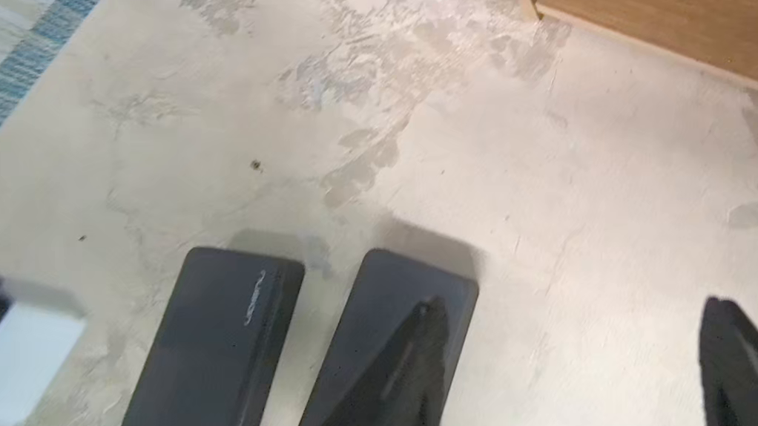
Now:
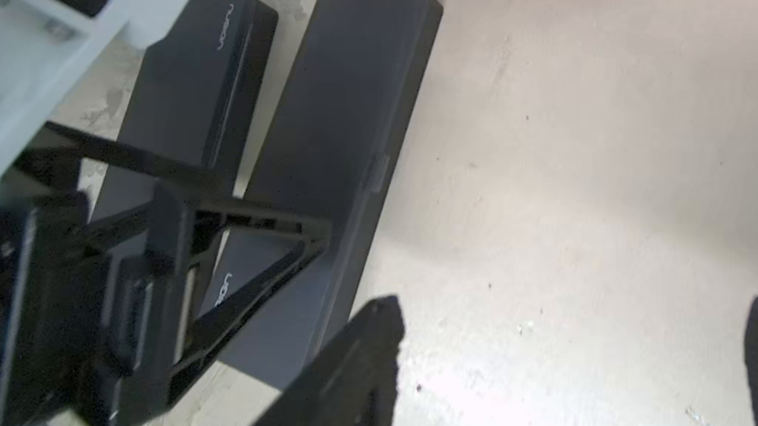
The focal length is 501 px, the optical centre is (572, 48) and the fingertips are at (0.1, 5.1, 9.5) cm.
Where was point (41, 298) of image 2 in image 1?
out of view
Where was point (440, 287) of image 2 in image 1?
out of view
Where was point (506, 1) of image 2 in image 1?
[544, 289]
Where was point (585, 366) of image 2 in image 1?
out of view
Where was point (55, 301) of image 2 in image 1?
out of view
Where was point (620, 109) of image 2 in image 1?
out of view
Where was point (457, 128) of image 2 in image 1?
out of view
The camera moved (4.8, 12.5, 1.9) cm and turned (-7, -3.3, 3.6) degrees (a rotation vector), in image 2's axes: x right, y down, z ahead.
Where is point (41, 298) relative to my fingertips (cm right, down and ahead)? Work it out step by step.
Same point in image 1: out of view, so can't triangulate
Estimated depth: about 14.1 cm
Right of the camera: about -15.0 cm
Down from the camera: about 6.6 cm
From the fingertips = (right, down, depth) - fingertips = (-15.0, 6.6, 14.1) - (0.1, 5.1, 9.5) = (-15.1, 1.5, 4.6) cm
Is that point where the fingertips would close? no
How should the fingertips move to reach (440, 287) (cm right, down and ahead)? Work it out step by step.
Same point in image 1: out of view, so can't triangulate
Estimated depth: about 25.5 cm
Right of the camera: about -6.7 cm
Down from the camera: about 11.3 cm
From the fingertips = (right, down, depth) - fingertips = (-6.7, 11.3, 25.5) - (0.1, 5.1, 9.5) = (-6.8, 6.2, 16.0) cm
Is that point where the fingertips would close? no
